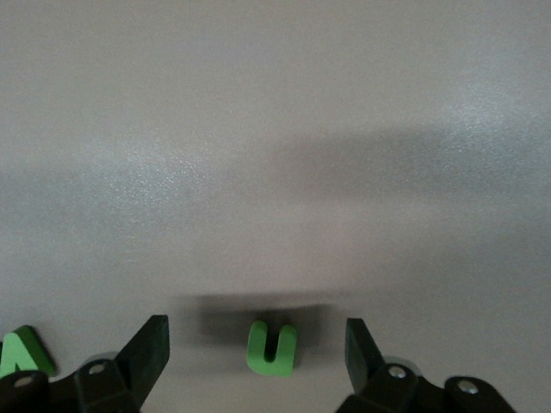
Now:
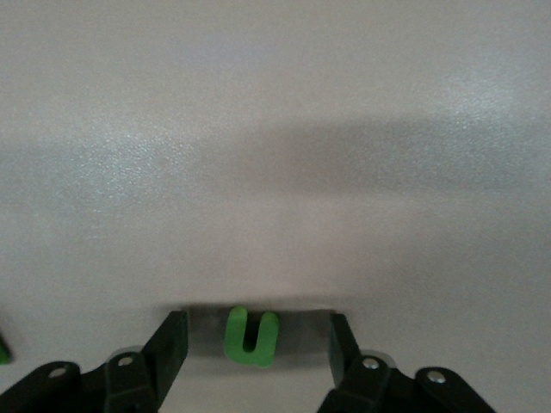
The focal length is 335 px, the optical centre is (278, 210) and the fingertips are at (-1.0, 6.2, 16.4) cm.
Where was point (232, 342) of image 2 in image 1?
[254, 352]
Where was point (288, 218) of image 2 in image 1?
[300, 229]
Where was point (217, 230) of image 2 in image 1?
[233, 241]
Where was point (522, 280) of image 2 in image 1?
[524, 289]
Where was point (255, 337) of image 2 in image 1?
[275, 348]
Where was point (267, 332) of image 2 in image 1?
[286, 344]
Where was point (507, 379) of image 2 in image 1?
[516, 385]
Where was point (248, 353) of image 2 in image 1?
[269, 363]
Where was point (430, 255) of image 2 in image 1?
[434, 269]
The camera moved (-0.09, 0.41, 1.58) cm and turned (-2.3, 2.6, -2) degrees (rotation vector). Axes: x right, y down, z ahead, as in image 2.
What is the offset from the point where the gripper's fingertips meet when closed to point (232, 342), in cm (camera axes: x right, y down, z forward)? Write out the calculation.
Same point in image 1: (254, 352)
Lens distortion: small
Without the rotation = (254, 352) rotated by (2.3, -2.6, 2) degrees = (235, 336)
Parallax in y = 336 - 342 = -6 px, too small to triangulate
Estimated depth ≈ 14.9 cm
Right of the camera = (x - centre x) × depth / focal length = (232 - 278) × 14.9 / 335 = -2.0 cm
Down from the camera = (y - centre y) × depth / focal length = (342 - 210) × 14.9 / 335 = 5.9 cm
From the fingertips = (right, down, depth) - fingertips = (-2.0, 5.9, 14.9) - (-1.0, 6.2, 16.4) = (-1.0, -0.3, -1.5) cm
Would closing now pinch that exact spot? yes
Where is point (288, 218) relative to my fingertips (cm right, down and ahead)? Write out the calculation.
Same point in image 1: (300, 229)
Lens distortion: small
Without the rotation = (300, 229) rotated by (2.3, -2.6, 2) degrees = (284, 216)
Parallax in x = 284 - 288 = -4 px, too small to triangulate
Estimated depth ≈ 14.9 cm
Right of the camera = (x - centre x) × depth / focal length = (288 - 278) × 14.9 / 335 = 0.4 cm
Down from the camera = (y - centre y) × depth / focal length = (218 - 210) × 14.9 / 335 = 0.4 cm
From the fingertips = (right, down, depth) - fingertips = (0.4, 0.4, 14.9) - (-1.0, 6.2, 16.4) = (1.4, -5.8, -1.5) cm
Would closing now pinch that exact spot? no
